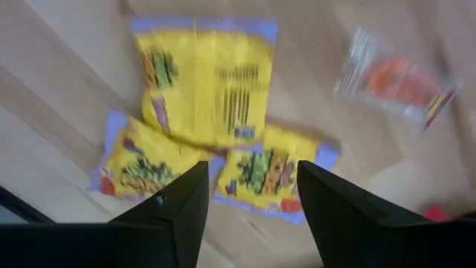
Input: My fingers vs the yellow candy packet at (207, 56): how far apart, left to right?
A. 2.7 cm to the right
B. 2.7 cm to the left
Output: B.
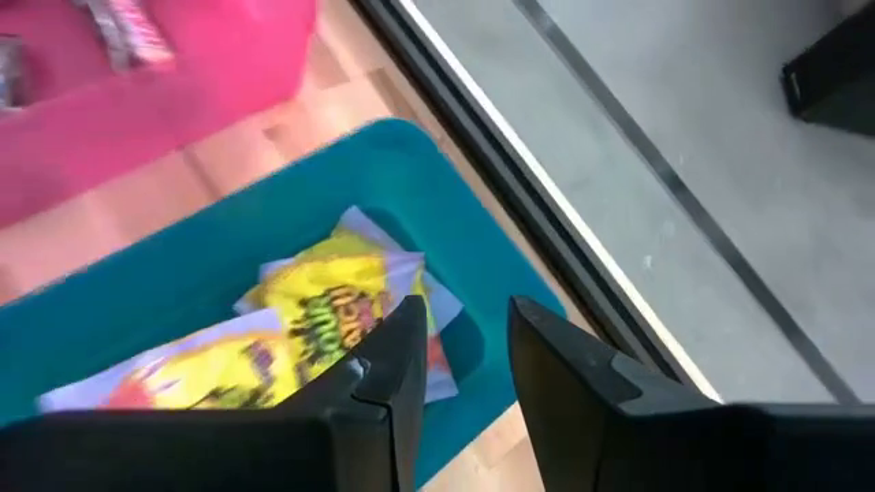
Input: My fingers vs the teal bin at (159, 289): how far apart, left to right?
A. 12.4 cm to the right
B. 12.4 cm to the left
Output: B.
